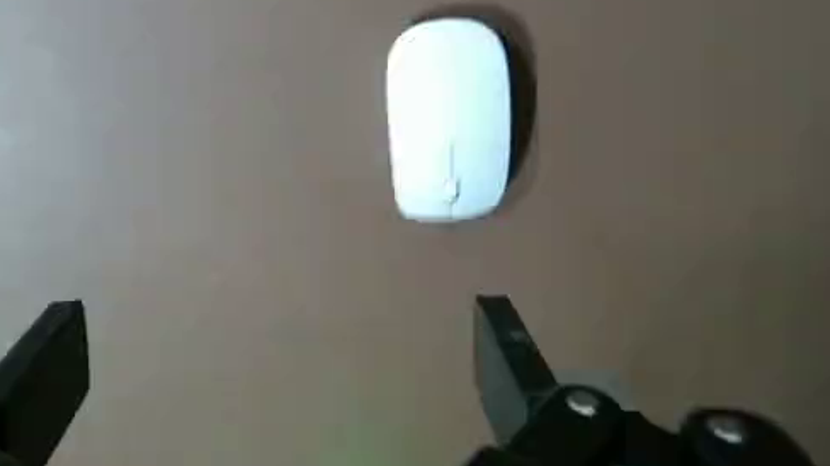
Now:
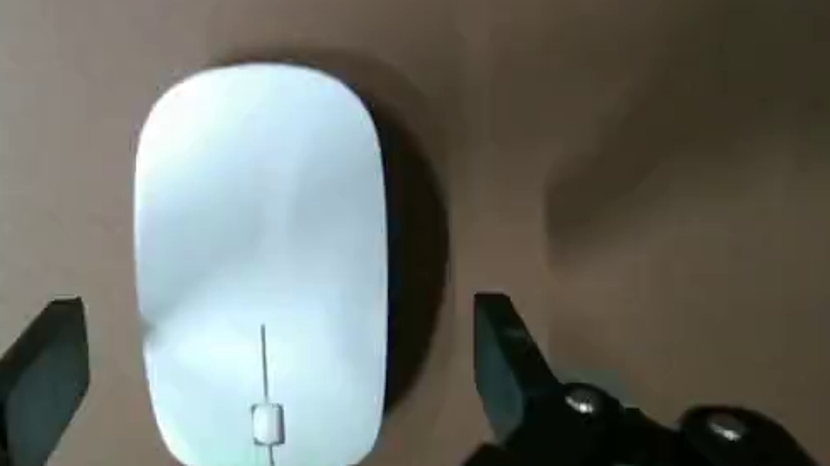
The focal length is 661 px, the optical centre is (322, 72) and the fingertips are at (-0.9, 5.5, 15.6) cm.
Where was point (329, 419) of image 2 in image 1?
[480, 185]
